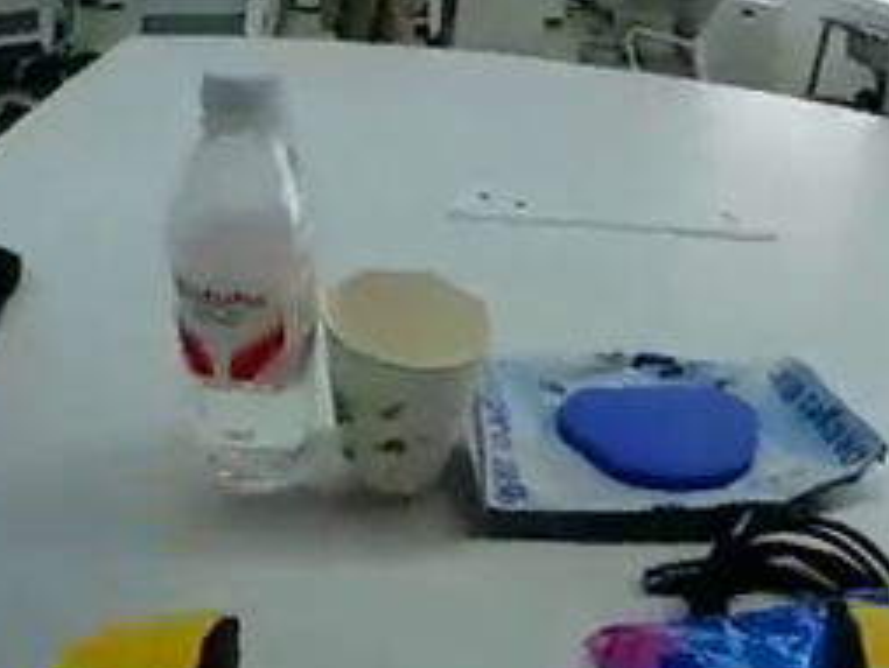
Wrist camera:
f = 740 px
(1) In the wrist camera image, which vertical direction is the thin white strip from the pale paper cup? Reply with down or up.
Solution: up
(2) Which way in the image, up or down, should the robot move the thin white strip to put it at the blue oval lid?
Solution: down
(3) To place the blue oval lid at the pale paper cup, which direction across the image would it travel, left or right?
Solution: left
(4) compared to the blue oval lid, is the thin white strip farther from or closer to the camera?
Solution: farther
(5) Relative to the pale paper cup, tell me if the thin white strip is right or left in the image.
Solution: right
